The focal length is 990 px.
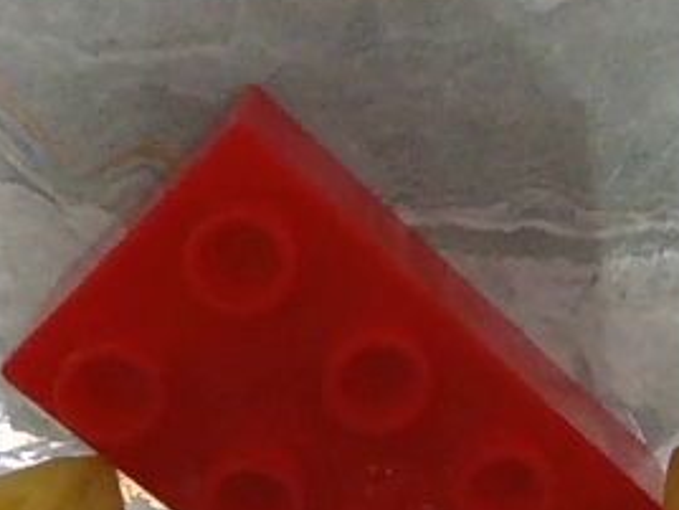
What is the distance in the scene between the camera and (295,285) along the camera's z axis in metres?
0.085

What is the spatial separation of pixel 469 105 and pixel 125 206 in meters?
0.037

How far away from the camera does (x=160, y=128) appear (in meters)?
0.102

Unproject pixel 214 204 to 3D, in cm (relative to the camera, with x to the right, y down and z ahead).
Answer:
(-1.0, -0.4, 8.3)

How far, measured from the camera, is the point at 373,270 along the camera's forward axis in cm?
8.5

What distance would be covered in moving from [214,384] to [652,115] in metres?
0.053

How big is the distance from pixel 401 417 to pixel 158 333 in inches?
0.87

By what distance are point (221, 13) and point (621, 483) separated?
0.195 feet

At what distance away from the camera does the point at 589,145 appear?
10.4 cm

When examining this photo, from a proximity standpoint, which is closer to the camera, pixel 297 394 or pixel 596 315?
pixel 297 394

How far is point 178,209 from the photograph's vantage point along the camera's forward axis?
0.272ft

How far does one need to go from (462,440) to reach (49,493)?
1.40 inches

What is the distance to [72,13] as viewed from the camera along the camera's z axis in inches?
3.84

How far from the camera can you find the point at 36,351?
87 mm

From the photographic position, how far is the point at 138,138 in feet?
0.335

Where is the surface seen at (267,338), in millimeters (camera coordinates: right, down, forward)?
(-6, 7, 87)

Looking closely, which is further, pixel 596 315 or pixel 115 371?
pixel 596 315

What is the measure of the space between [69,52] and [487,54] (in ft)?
0.139

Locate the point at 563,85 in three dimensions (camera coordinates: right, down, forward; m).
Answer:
(0.023, -0.018, 0.101)

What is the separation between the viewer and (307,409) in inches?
3.53
